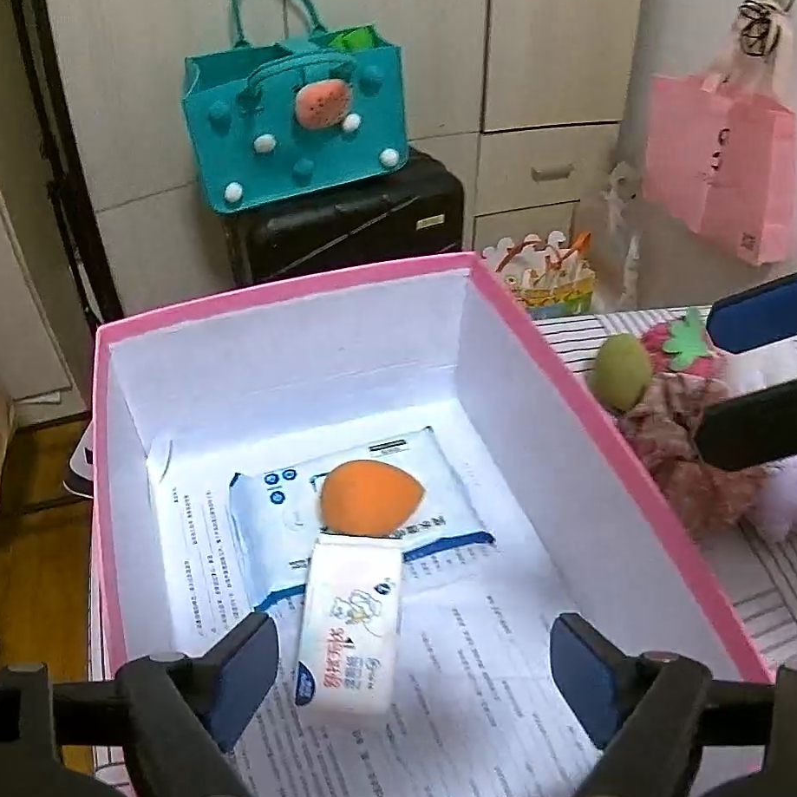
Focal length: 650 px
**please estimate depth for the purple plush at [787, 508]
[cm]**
Approximately 32.7 cm

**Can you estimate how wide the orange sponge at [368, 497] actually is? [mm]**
Approximately 46 mm

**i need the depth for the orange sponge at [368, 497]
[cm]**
Approximately 29.9 cm

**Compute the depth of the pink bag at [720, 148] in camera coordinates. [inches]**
Approximately 33.6 in

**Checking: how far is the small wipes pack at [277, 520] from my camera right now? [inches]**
Approximately 12.6 in

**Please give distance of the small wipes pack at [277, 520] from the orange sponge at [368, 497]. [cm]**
Approximately 5.2 cm

